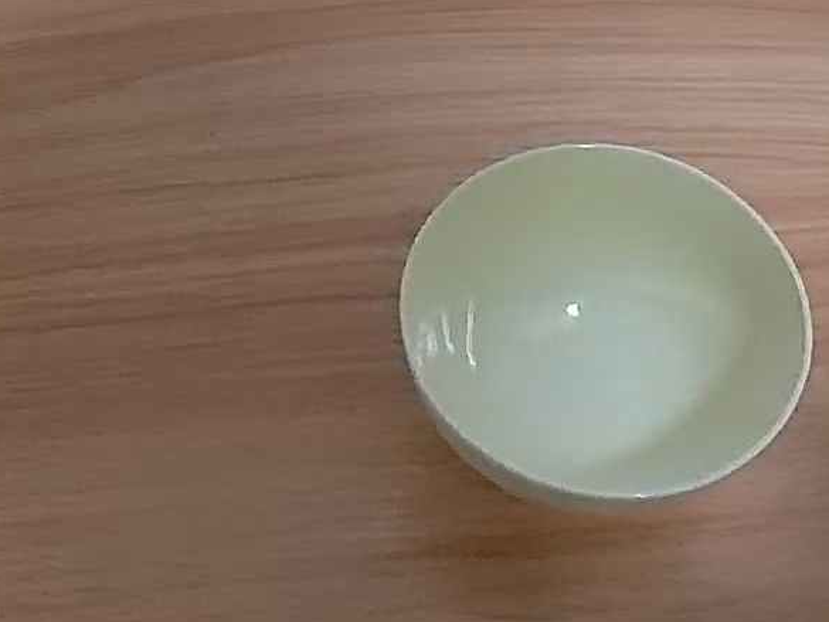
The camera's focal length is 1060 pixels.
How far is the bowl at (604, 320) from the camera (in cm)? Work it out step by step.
Physical span ~ 11.8 cm
Opposite edges: (411, 369), (800, 276)
Span in pixels = sqrt((800 - 411)**2 + (369 - 276)**2) = 400 px
Depth = focal length * physical span / span in pixels = 1060 * 11.8 / 400 = 31.3 cm
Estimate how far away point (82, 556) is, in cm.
32.4
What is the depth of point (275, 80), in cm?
41.5
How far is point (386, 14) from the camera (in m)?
0.433
